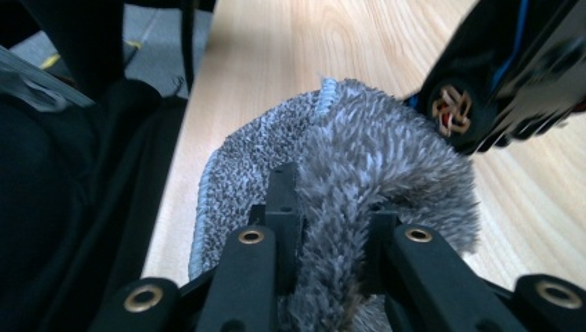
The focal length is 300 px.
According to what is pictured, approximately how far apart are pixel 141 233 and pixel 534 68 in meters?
0.23

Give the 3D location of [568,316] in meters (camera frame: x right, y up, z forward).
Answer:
(0.045, -0.025, 0.049)

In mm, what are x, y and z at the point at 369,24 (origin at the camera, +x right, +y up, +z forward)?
(85, 156, 331)

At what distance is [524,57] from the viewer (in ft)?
0.27

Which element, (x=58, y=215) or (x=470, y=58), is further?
(x=58, y=215)

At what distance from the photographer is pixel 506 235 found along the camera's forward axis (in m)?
0.18

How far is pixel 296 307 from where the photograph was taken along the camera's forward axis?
7.5 cm

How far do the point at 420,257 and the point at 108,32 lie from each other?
1.299 feet

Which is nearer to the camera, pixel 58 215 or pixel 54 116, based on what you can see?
pixel 58 215

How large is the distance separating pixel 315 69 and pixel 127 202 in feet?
0.62

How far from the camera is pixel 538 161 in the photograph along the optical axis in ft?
0.71

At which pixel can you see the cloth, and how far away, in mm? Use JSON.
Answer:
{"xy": [360, 172], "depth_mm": 77}

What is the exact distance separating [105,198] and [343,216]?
202mm

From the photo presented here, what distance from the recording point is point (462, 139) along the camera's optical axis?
8.4 cm

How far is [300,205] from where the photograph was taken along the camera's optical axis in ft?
0.26

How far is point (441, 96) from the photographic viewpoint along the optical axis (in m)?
0.09

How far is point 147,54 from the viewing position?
1.36 metres

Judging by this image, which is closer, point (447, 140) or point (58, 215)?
point (447, 140)
